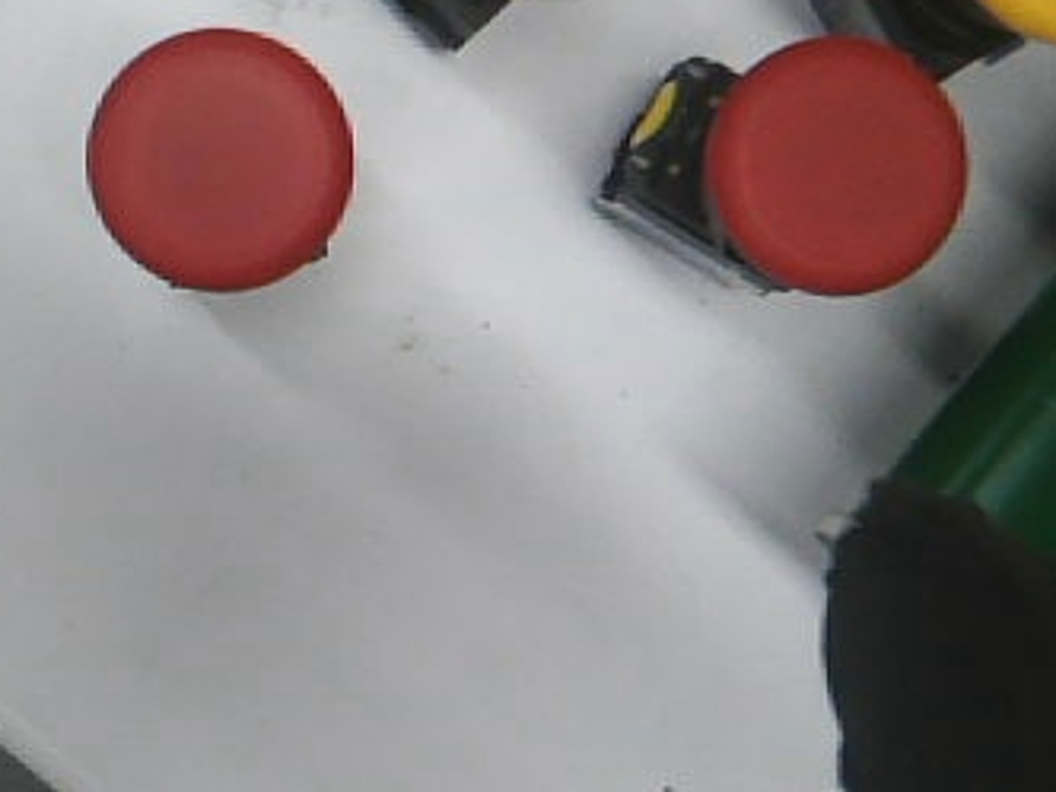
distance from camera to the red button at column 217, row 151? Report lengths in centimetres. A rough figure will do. Approximately 22 centimetres.
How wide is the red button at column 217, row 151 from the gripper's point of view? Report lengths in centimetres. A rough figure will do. Approximately 4 centimetres.
